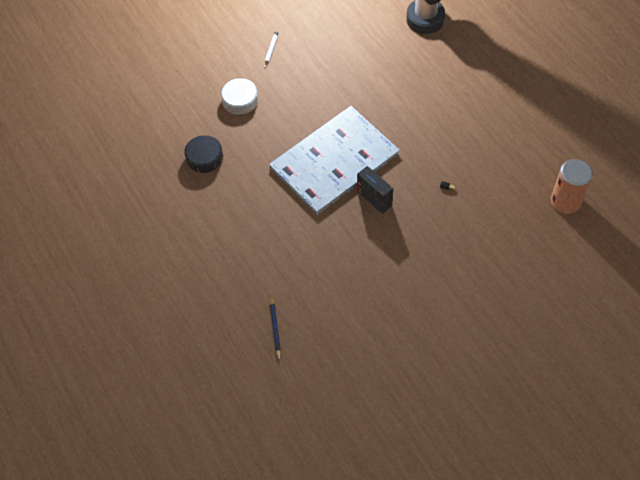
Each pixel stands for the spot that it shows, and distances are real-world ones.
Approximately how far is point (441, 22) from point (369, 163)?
0.443 meters

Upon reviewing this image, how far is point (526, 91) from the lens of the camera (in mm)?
2172

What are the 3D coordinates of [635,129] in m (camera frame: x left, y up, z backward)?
(-0.719, 0.252, -2.108)

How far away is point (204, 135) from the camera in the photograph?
2.102 m

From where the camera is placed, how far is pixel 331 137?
6.918 ft

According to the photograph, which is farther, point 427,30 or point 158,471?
point 427,30

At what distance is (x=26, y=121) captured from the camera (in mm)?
2182

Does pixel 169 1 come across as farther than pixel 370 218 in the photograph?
Yes

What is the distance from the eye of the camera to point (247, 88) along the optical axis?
216.2 cm

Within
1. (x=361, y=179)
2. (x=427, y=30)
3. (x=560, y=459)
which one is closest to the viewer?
(x=560, y=459)

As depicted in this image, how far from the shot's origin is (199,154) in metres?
2.075

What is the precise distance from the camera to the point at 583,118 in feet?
6.982

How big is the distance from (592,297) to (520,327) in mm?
167

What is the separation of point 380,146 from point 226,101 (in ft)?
1.228

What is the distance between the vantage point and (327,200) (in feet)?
6.648

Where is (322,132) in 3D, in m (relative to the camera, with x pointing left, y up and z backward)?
(-0.006, 0.246, -2.116)

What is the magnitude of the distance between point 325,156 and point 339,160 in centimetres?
3.4

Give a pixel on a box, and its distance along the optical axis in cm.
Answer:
(374, 189), 197.1 cm
